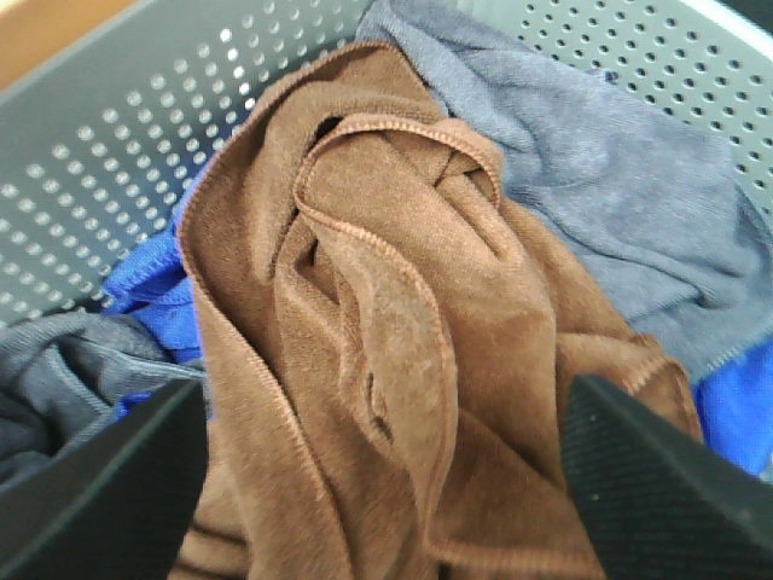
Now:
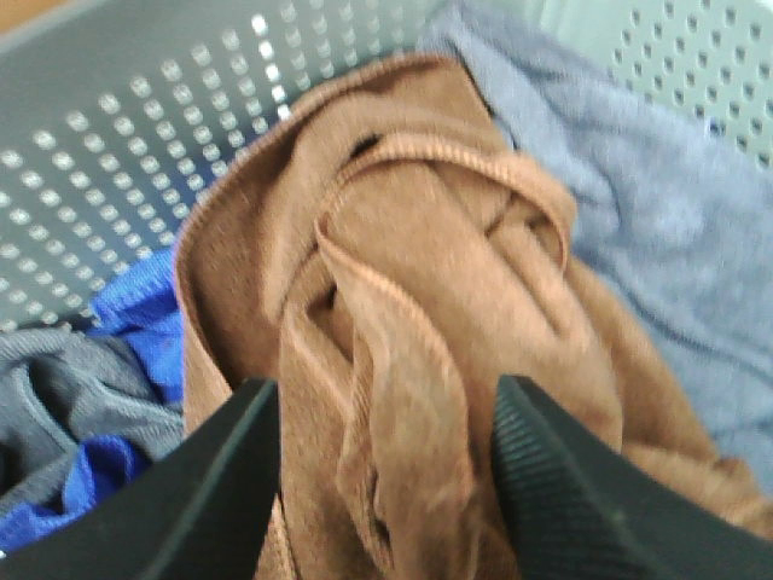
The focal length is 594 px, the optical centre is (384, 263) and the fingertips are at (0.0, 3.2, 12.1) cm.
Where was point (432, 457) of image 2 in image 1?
[417, 353]
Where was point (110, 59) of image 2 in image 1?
[111, 79]
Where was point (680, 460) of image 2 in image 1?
[602, 340]
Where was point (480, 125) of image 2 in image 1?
[418, 96]
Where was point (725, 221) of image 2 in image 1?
[624, 153]
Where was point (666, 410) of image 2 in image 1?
[591, 307]
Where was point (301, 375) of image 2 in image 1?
[297, 320]
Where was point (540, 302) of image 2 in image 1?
[482, 234]
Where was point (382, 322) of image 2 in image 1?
[363, 262]
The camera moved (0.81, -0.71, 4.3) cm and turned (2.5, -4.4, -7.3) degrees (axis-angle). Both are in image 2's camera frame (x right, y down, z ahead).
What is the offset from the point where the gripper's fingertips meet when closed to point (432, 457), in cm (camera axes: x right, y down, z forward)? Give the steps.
Same point in image 1: (417, 353)
Lens distortion: small
Without the rotation = (417, 353) rotated by (-2.5, 4.4, 7.3) degrees = (450, 387)
Shift in y = 387 - 457 = -70 px
Pixels from centre = 387 - 263 = 124 px
Depth = (focal length * move down - pixels from centre * move ahead) / shift = (594 * (-0.71) - 124 * 4.3) / (-70) = (-421.74 - 533.2) / (-70) = -954.94 / (-70) = 13.6 cm
Right of the camera = (x - centre x) * depth / focal length = (432 - 384) * 13.6 / 594 = 1.1 cm
Down from the camera = (y - centre y) * depth / focal length = (457 - 263) * 13.6 / 594 = 4.4 cm
Offset = (right, down, depth) - fingertips = (1.1, 4.4, 13.6) - (0.0, 3.2, 12.1) = (1.1, 1.2, 1.5) cm
Between the fingers? maybe
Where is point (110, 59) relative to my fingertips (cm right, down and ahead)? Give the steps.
Same point in image 1: (111, 79)
Lens distortion: small
Without the rotation = (111, 79) rotated by (-2.5, 4.4, 7.3) degrees = (190, 83)
Shift in x = 190 - 110 = 80 px
Pixels from centre = 190 - 384 = -194 px
Depth = (focal length * move right - pixels from centre * move ahead) / shift = (594 * 0.81 - (-194) * 4.3) / 80 = (481.14 - (-834.2)) / 80 = 1315.34 / 80 = 16.4 cm
Right of the camera = (x - centre x) * depth / focal length = (110 - 384) * 16.4 / 594 = -7.6 cm
Down from the camera = (y - centre y) * depth / focal length = (59 - 263) * 16.4 / 594 = -5.6 cm
Offset = (right, down, depth) - fingertips = (-7.6, -5.6, 16.4) - (0.0, 3.2, 12.1) = (-7.6, -8.8, 4.3) cm
Between the fingers? no
